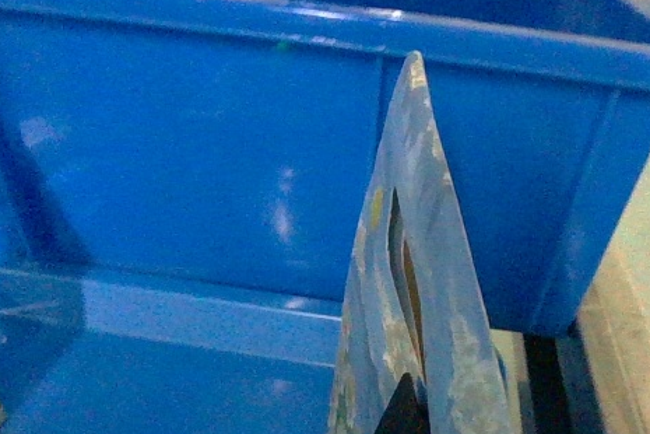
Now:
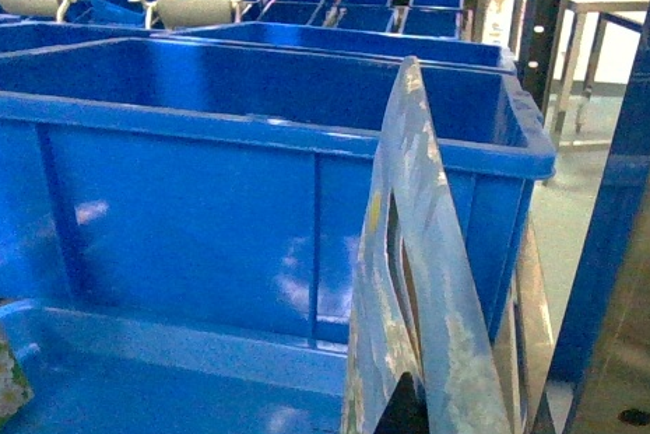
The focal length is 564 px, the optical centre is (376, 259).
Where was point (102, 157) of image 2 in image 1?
[55, 52]
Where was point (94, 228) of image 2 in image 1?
[52, 157]
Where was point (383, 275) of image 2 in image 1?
moved
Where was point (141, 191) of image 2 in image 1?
[119, 104]
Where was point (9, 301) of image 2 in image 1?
out of view
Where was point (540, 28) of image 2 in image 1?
out of view
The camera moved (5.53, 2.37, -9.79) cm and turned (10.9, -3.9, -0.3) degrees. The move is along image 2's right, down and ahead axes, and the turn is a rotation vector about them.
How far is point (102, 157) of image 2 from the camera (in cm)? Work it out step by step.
In image 1: (55, 52)
Lens distortion: small
Without the rotation = (55, 52) rotated by (-10.9, 3.9, 0.3) degrees = (119, 171)
Parallax in x = 119 - 102 = 17 px
Pixels from centre = 119 - 376 = -257 px
Depth = (focal length * move right - pixels from centre * move ahead) / parallax = (564 * 5.53 - (-257) * (-9.79)) / 17 = (3118.92 - 2516.03) / 17 = 602.89 / 17 = 35.5 cm
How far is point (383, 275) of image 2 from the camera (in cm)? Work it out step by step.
In image 1: it moved, so can't triangulate
Estimated depth: about 14.2 cm
